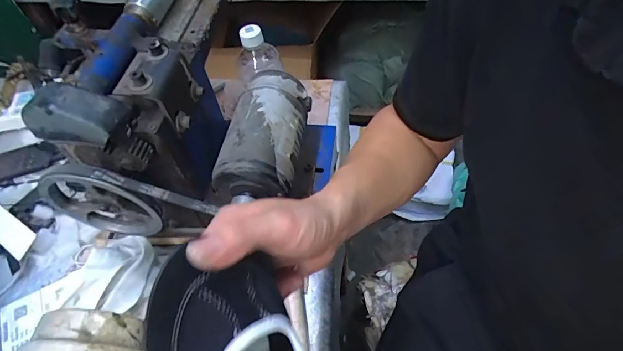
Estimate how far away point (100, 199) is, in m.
0.37
